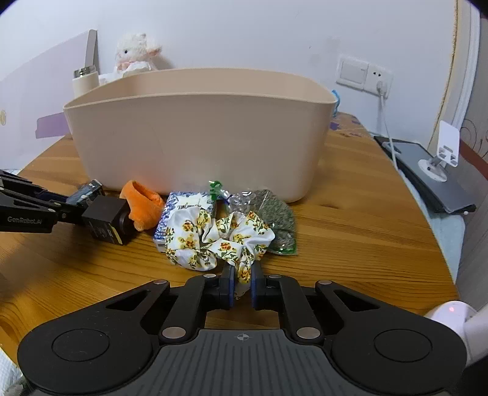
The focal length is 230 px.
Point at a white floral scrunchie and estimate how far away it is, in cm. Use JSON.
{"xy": [197, 238], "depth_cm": 14.5}
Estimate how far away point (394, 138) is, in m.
0.608
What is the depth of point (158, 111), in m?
0.166
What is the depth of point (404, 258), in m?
0.199
